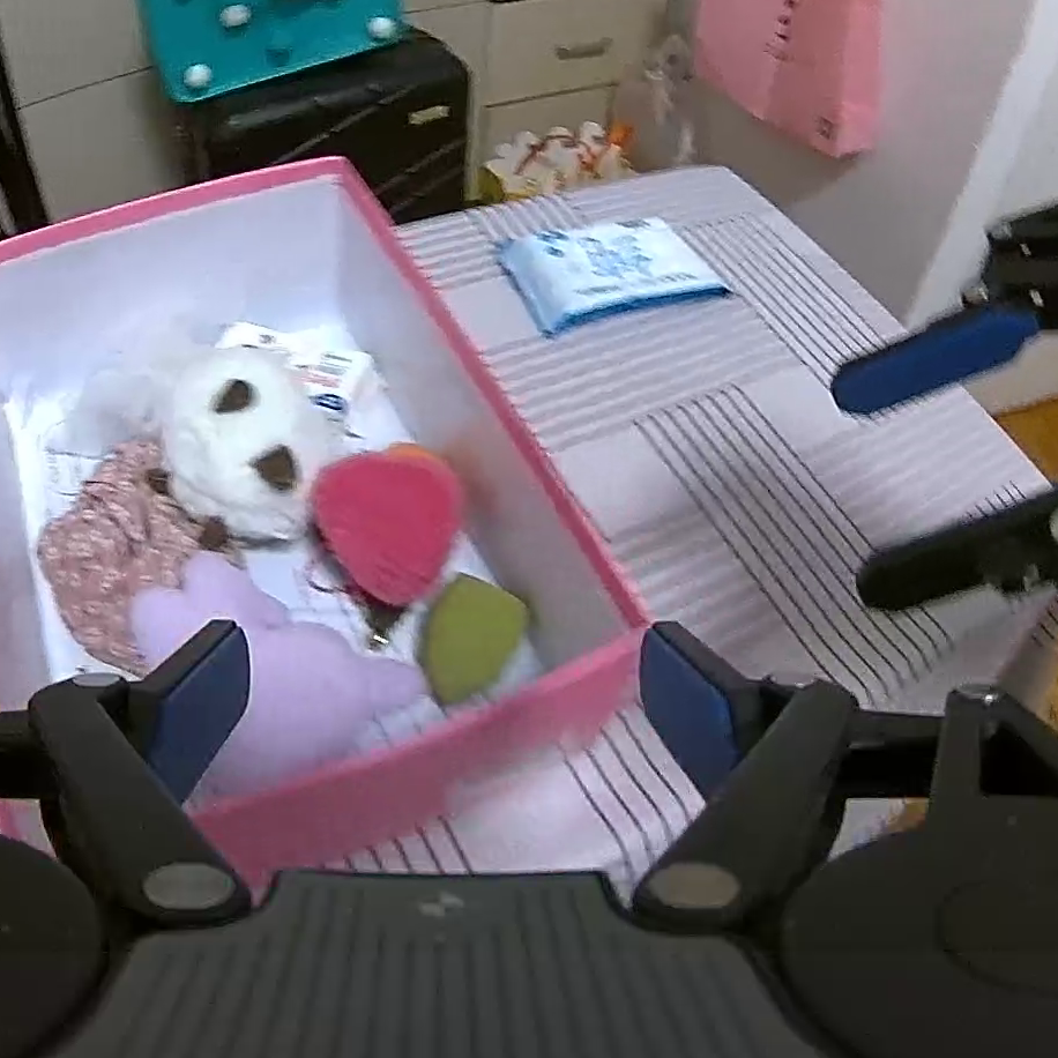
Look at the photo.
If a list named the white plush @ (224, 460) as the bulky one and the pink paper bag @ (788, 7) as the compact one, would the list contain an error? yes
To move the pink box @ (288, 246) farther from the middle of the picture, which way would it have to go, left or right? left
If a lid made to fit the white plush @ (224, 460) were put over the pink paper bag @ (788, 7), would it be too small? yes
